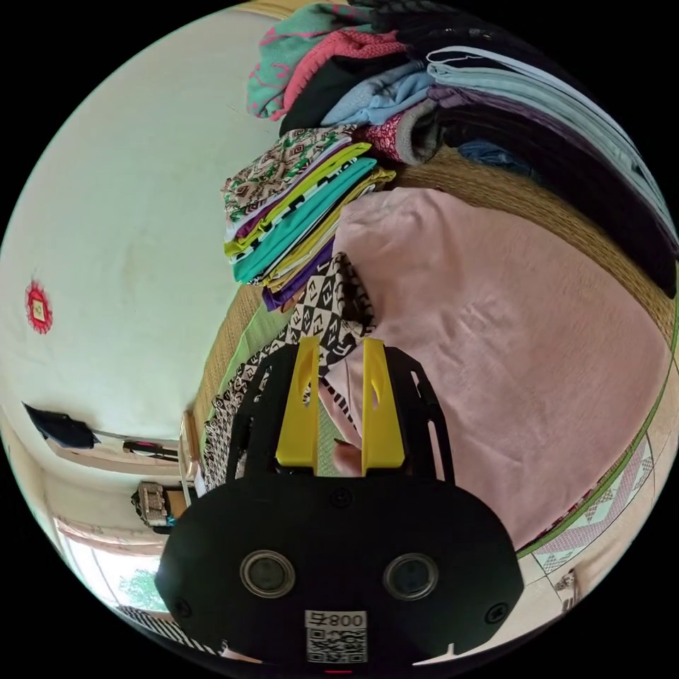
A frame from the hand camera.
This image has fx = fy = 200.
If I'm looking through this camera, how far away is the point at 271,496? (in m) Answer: 0.044 m
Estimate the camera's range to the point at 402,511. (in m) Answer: 0.041 m
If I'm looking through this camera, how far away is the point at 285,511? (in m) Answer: 0.041 m
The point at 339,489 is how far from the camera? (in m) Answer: 0.047 m
